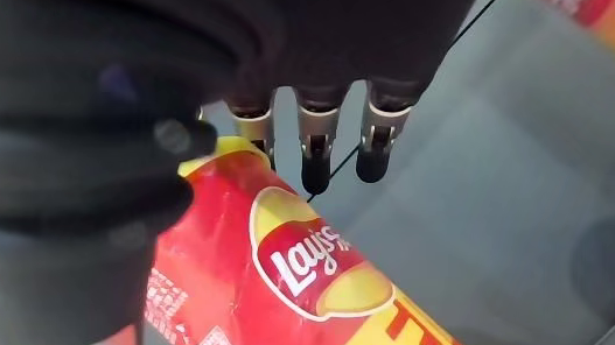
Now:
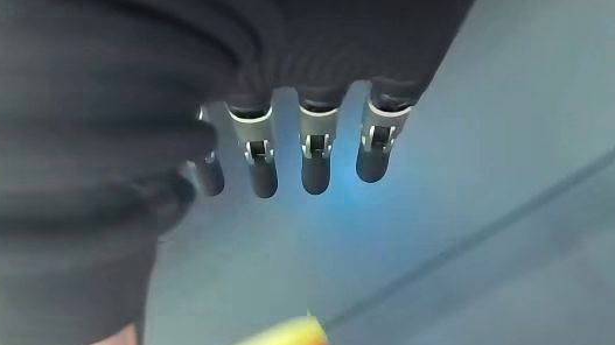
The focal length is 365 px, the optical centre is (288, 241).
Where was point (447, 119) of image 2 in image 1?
hidden
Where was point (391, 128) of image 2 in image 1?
on the gripper
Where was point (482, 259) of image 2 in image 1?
[329, 211]
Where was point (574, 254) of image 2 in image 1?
[400, 184]
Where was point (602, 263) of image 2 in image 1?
[423, 186]
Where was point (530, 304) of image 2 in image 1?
[379, 240]
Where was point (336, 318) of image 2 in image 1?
hidden
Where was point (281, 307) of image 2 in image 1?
[146, 326]
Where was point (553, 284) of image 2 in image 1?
[391, 216]
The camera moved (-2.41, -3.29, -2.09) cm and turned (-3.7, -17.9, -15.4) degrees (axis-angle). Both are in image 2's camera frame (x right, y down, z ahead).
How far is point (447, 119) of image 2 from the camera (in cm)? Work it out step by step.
Match in image 1: hidden, so can't triangulate
Depth by eye ≈ 29.6 cm
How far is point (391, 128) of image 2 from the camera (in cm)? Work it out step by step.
Match in image 1: it moves with the camera, so can't triangulate
Depth by eye ≈ 13.1 cm
